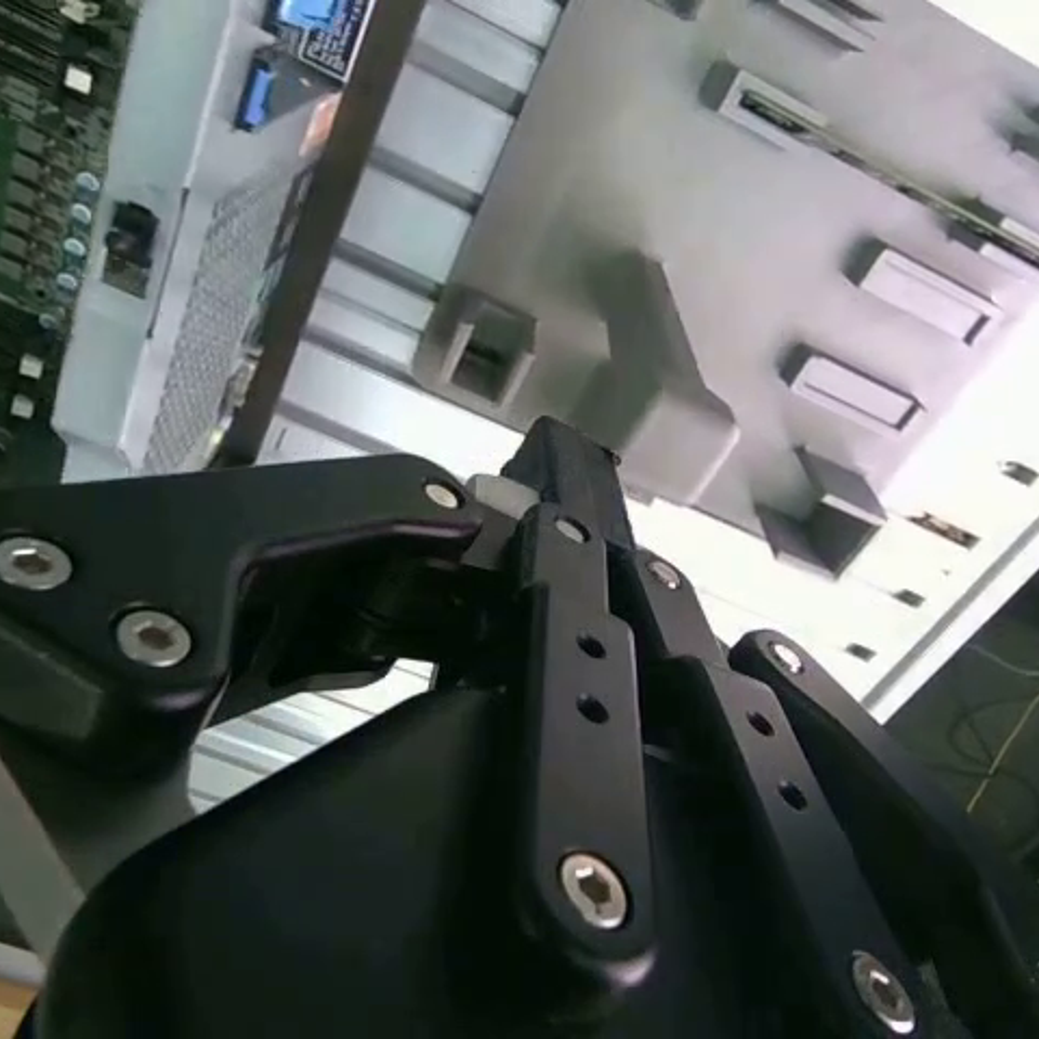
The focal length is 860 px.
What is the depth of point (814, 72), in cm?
29.9
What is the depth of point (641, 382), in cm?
23.6
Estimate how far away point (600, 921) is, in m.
0.06
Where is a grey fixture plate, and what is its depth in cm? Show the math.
Position in the image: (620, 163)
Endpoints: (517, 125), (1013, 343)
Apparent size = √((1013 - 517)² + (343 - 125)²) = 542 px
Actual size ≈ 22.0 cm
Distance from the camera = focal length · actual size / apparent size = 860 · 22.0 / 542 = 34.9 cm
